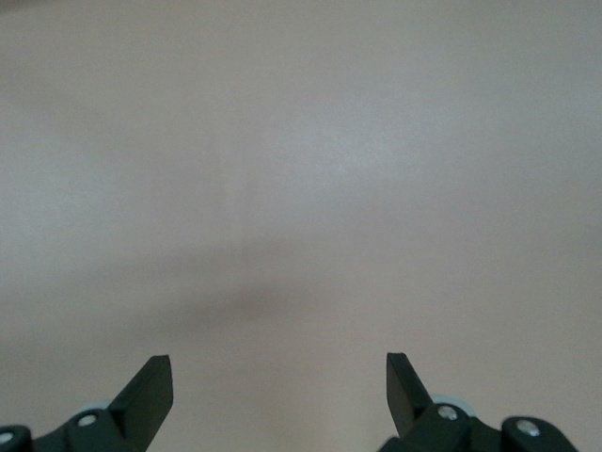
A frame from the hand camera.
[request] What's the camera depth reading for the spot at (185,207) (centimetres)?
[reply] 61.7 cm.
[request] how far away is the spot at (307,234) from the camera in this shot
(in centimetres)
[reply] 62.4 cm.
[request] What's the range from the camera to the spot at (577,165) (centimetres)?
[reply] 61.3 cm.
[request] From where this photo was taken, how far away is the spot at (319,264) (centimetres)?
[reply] 62.9 cm.
